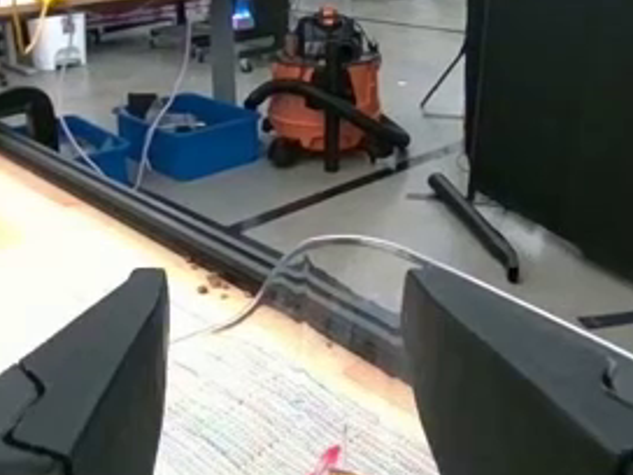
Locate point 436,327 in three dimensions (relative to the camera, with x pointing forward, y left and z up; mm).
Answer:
(98, -14, -11)

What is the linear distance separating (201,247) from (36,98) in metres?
0.375

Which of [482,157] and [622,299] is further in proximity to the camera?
[482,157]

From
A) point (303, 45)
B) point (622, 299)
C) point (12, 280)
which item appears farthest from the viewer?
point (303, 45)

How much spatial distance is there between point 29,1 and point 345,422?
2.207 meters

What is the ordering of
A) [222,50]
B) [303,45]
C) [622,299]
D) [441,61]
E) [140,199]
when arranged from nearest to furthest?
[140,199], [622,299], [303,45], [222,50], [441,61]

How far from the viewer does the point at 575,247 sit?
2.366 metres

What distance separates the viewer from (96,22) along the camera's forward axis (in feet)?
14.800

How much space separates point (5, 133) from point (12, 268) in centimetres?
27.6

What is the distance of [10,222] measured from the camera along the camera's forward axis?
566 millimetres

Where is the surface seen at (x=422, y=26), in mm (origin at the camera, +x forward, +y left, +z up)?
(5185, -709, 1443)

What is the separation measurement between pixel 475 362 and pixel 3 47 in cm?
448.7

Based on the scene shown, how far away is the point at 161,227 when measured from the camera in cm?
54.1

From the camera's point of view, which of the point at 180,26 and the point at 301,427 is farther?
the point at 180,26

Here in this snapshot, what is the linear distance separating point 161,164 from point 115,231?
231.8 centimetres

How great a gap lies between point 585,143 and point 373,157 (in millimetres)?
1000

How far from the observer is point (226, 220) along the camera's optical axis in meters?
2.536

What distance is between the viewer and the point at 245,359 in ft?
1.354

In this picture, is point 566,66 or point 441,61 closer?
point 566,66

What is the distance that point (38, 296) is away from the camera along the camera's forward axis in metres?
0.465

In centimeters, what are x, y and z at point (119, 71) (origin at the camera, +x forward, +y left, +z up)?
(391.9, 106.3, 89.6)

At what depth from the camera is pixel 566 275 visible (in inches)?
87.77

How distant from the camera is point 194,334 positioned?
1.418 ft
